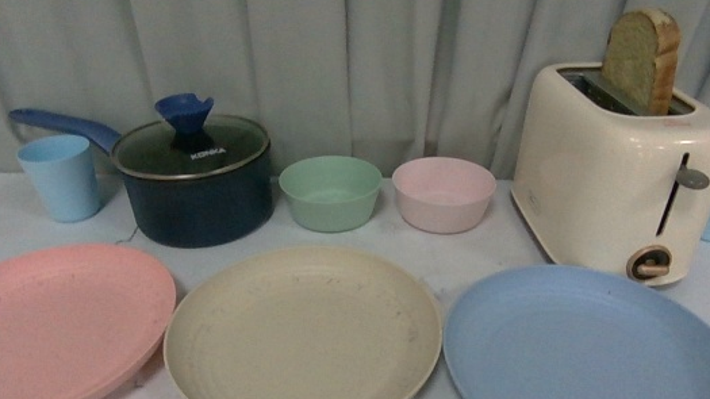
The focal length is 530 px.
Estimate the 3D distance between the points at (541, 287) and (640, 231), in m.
0.099
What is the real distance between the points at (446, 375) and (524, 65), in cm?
37.6
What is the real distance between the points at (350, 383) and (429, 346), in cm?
7.0
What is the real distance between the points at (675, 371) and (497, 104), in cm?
35.4
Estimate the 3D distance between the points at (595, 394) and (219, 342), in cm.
32.1
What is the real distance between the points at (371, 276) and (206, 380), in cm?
18.3
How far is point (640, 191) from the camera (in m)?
0.476
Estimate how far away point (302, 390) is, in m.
0.415
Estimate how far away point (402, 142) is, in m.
0.666
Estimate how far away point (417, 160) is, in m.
0.664
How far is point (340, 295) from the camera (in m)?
0.511
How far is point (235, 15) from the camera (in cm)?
57.4
